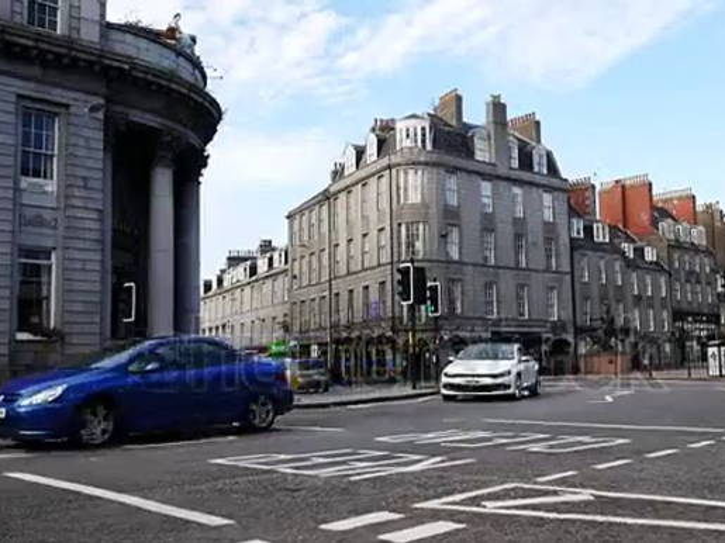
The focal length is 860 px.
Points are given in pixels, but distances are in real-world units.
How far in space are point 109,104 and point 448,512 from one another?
78.3ft

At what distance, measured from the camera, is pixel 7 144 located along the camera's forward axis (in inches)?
979

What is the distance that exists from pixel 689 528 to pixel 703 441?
240 inches

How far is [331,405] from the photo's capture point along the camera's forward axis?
22.2 metres

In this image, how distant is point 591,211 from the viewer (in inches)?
2748

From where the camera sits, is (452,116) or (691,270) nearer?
(452,116)

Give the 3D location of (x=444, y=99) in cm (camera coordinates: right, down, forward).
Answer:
(579, -1221, 6076)

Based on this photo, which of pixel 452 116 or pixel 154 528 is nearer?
pixel 154 528

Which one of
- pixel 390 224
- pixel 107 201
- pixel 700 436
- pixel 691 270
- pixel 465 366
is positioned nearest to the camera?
pixel 700 436

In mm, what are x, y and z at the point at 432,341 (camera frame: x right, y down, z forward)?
(4233, 4184, 51574)

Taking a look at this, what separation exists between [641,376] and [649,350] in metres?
24.1

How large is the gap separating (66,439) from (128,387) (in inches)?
41.0

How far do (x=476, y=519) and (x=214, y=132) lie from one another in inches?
1208

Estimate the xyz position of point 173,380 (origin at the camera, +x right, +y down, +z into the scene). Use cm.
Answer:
(-277, 161, 1284)

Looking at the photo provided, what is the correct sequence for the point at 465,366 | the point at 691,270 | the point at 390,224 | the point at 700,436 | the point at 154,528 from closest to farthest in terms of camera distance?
1. the point at 154,528
2. the point at 700,436
3. the point at 465,366
4. the point at 390,224
5. the point at 691,270

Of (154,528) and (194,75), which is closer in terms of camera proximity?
(154,528)

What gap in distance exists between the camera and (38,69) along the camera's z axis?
25.7m

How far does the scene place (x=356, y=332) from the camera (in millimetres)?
57898

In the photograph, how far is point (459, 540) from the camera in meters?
5.61

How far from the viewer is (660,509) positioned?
21.5 feet

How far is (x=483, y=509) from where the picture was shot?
21.8 ft

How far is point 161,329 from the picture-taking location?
29298mm

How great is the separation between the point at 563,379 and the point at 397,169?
58.6ft
